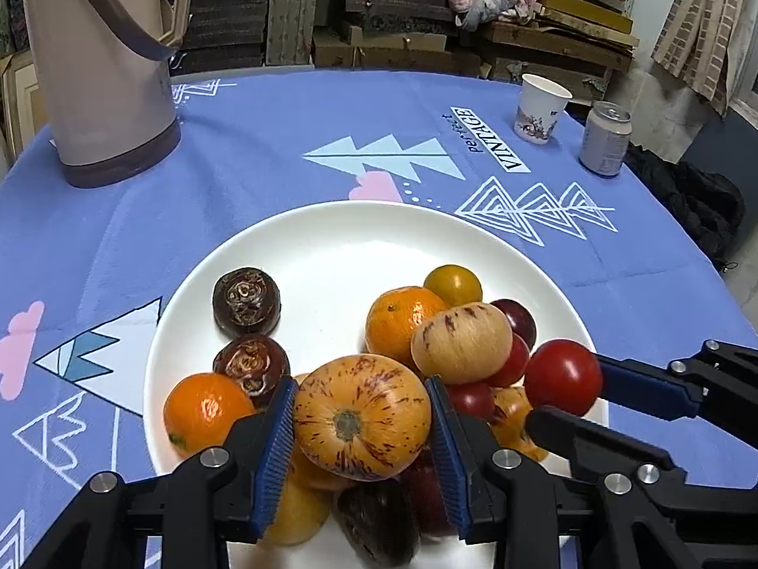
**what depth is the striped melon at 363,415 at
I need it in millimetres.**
97 millimetres from the camera.

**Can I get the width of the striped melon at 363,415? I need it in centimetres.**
The striped melon at 363,415: about 3.9 centimetres.

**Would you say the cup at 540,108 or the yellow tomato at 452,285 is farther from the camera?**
My answer is the cup.

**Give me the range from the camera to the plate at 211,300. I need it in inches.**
Maybe 8.6 inches.

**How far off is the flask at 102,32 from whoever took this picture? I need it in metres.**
0.224 metres.

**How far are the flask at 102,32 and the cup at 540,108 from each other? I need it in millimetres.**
Roughly 508 millimetres in a straight line.

